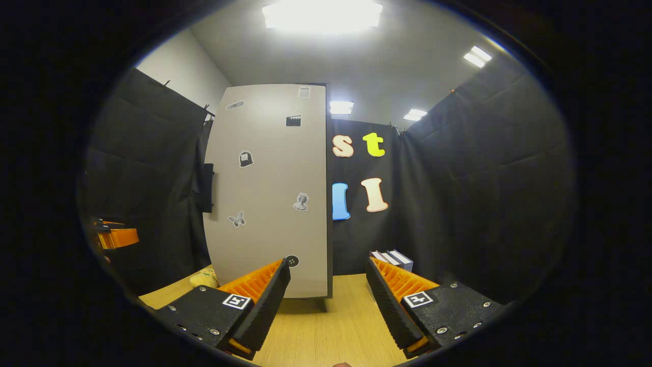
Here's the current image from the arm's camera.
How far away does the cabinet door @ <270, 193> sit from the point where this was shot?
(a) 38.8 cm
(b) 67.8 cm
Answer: (a) 38.8 cm
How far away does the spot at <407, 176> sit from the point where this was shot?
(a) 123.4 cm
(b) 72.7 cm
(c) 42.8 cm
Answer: (a) 123.4 cm
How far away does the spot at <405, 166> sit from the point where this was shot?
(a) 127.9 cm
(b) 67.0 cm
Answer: (a) 127.9 cm
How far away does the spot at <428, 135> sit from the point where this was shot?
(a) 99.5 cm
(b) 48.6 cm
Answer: (a) 99.5 cm
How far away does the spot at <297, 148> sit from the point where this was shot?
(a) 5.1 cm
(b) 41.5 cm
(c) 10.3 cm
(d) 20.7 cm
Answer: (b) 41.5 cm
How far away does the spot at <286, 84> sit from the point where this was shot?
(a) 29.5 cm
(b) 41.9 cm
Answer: (b) 41.9 cm
